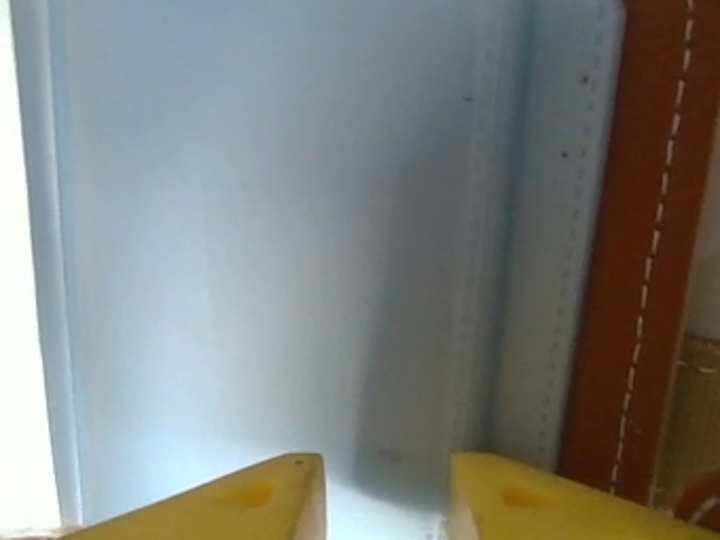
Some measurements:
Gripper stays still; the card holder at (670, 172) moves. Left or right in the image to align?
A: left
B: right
A

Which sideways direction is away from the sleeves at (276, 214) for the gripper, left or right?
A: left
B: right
B

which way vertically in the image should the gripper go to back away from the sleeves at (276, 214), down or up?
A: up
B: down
B

